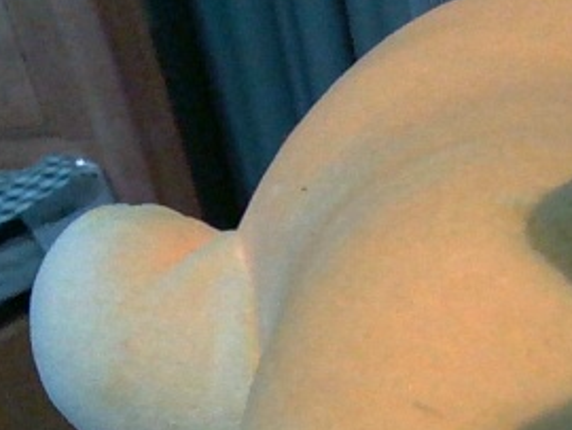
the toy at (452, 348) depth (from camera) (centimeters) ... 6.8
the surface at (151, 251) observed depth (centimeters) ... 14.4
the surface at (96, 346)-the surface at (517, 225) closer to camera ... surface at (517, 225)
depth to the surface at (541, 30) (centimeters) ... 12.3
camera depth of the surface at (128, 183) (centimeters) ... 89.4
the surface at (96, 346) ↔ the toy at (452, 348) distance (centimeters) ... 7.9
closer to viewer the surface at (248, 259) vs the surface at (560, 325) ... surface at (560, 325)
